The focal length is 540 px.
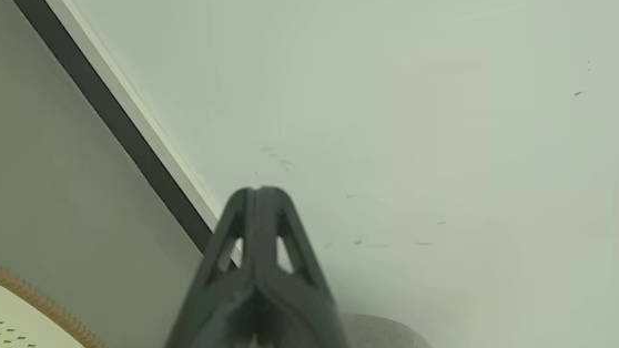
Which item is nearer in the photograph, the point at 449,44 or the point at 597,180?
the point at 449,44

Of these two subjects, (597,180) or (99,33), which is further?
(597,180)

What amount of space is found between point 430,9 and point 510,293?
477mm

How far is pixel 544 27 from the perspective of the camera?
628 mm

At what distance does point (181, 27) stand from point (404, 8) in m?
0.262

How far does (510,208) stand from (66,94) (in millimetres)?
633

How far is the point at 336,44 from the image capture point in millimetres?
648

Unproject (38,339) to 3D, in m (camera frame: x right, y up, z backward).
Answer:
(-0.227, -0.140, -0.423)

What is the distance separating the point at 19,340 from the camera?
421 mm

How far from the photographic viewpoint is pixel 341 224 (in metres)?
0.803

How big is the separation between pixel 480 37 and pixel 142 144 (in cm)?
45.3

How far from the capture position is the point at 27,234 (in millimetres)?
577

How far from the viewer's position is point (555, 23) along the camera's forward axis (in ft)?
2.050

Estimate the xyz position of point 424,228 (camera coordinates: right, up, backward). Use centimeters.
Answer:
(16.6, -8.0, -79.9)

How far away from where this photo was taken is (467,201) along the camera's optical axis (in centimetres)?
76.8

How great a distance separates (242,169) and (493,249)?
38.7 cm

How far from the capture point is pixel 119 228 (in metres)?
0.725

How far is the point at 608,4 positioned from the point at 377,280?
1.592ft

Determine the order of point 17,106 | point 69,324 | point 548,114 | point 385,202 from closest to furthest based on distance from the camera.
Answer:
point 69,324 < point 17,106 < point 548,114 < point 385,202

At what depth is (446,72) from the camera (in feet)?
2.178

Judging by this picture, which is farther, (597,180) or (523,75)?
(597,180)

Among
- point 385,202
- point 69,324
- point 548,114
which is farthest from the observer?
point 385,202

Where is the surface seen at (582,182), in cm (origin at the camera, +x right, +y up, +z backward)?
(35.9, -1.1, -74.2)
